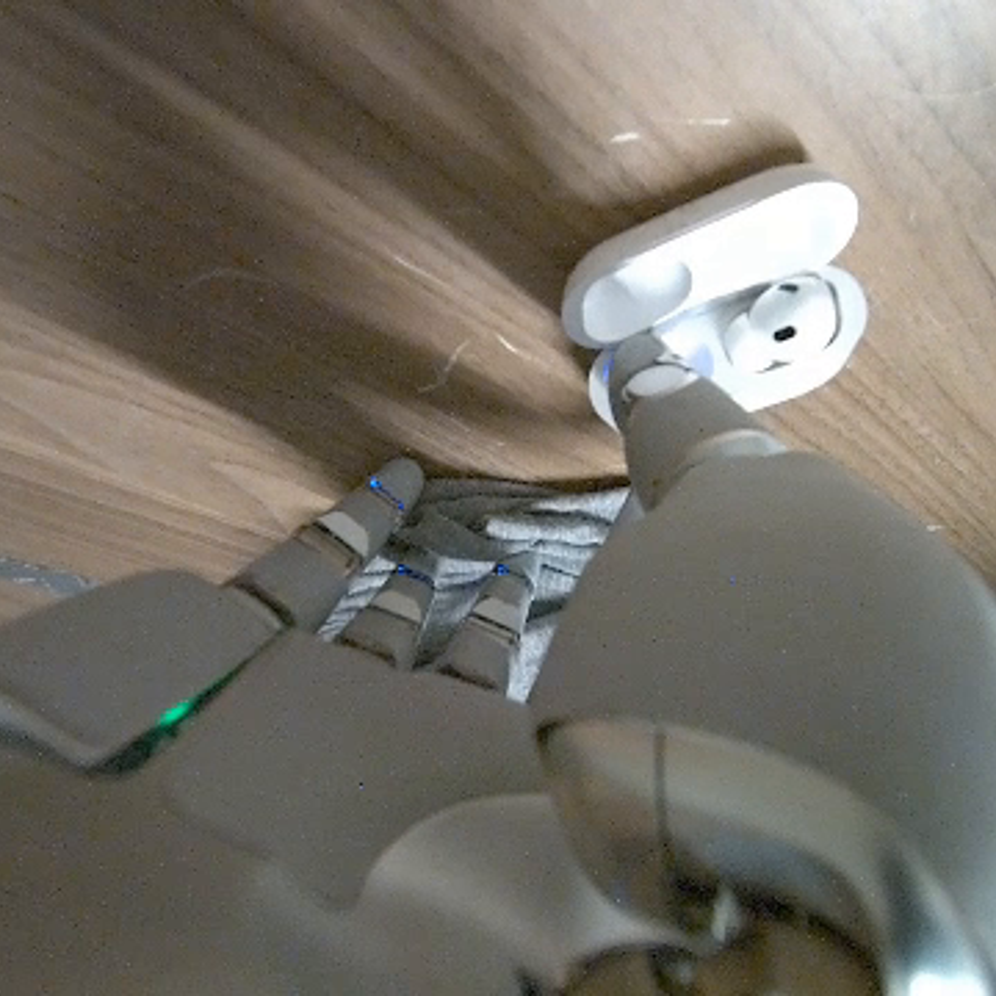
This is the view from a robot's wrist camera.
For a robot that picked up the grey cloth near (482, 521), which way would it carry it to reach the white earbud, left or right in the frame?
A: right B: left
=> A
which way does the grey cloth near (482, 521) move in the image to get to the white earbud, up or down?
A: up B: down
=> A
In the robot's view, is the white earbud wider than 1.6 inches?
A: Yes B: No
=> B
